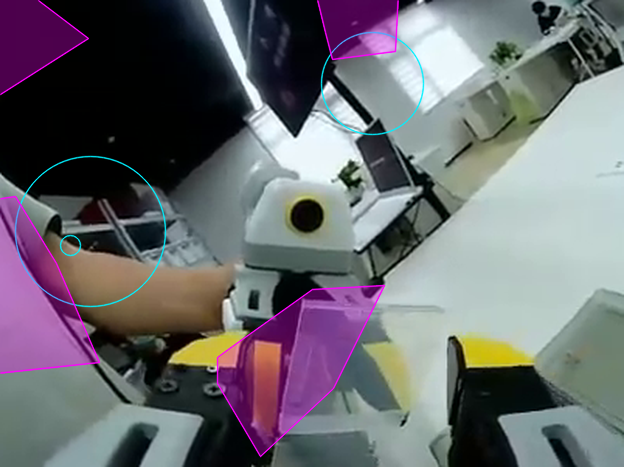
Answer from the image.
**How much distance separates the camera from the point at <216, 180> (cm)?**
461.3

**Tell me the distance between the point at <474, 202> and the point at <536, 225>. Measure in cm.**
34.4

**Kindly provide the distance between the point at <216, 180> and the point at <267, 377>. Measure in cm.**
476.4

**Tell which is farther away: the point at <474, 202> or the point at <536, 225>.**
point at <474, 202>

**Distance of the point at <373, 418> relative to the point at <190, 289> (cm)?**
25.6

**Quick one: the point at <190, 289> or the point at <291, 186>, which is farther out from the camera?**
point at <190, 289>

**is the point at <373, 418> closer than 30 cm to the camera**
Yep.

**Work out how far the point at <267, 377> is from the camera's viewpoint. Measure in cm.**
12.7

